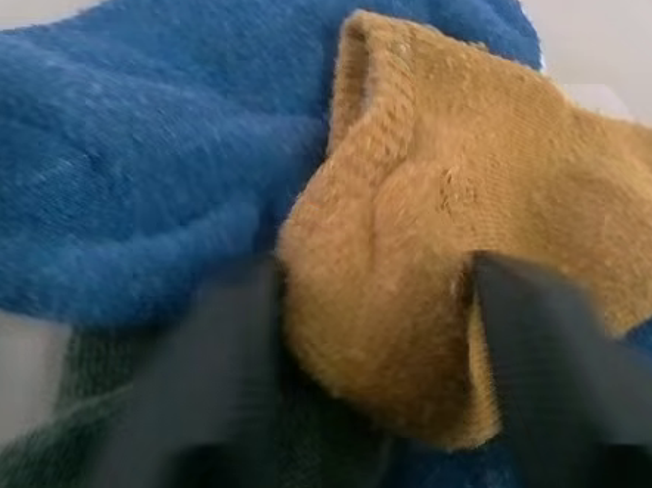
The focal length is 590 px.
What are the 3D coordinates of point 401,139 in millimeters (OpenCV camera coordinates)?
(14, -19, 106)

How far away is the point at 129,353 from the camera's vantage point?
87 millimetres

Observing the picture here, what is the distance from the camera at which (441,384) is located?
89 mm

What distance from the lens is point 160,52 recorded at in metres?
0.114

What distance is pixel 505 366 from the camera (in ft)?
0.253

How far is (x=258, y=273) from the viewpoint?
8.5 cm

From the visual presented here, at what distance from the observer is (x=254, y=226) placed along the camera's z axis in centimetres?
10.1

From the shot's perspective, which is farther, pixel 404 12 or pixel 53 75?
pixel 404 12

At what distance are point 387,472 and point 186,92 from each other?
75 millimetres

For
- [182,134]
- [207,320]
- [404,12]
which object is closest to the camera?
[207,320]

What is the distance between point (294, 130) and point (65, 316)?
5.4 centimetres

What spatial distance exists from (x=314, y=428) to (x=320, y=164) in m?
0.050

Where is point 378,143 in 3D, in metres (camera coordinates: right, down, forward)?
(0.009, -0.018, 0.103)

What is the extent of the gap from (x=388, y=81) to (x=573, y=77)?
4.93 inches

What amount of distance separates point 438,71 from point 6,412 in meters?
0.101

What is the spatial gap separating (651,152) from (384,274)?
0.343 ft

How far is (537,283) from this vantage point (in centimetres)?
7.7

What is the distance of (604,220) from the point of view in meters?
0.120

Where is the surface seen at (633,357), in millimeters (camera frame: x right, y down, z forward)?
(36, 13, 68)

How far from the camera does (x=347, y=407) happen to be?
9.1 centimetres

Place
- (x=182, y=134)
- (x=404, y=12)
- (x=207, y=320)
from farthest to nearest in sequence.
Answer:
(x=404, y=12)
(x=182, y=134)
(x=207, y=320)

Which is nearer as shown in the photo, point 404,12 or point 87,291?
point 87,291
